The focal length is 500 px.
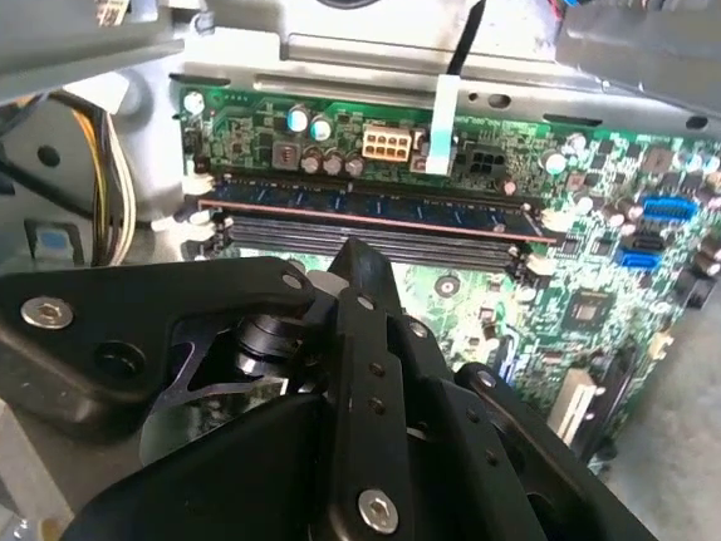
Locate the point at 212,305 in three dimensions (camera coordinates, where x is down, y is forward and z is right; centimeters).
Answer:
(0.7, 9.1, -2.7)

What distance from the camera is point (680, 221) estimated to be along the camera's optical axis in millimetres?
224

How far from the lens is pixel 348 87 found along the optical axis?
0.676ft

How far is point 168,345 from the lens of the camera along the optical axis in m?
0.076

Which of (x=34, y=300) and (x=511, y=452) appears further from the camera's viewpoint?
(x=511, y=452)

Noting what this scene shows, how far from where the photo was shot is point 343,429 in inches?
2.87

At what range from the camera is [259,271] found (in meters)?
0.107

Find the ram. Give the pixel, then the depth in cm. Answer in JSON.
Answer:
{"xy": [363, 214], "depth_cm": 18.9}

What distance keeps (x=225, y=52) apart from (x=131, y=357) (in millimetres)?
162

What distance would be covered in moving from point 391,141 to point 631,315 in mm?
152

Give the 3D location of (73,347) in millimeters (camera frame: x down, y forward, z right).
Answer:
(10, 66, -39)

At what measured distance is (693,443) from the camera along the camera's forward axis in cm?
23.8

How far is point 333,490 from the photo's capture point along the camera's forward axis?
0.204 ft

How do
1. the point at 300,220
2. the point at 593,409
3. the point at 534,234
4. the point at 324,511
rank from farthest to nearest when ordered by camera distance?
1. the point at 593,409
2. the point at 300,220
3. the point at 534,234
4. the point at 324,511

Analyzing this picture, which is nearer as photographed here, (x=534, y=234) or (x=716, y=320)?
(x=534, y=234)

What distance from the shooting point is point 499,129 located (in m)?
0.205

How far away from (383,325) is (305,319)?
0.018 m

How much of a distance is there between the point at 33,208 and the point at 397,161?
6.85 inches
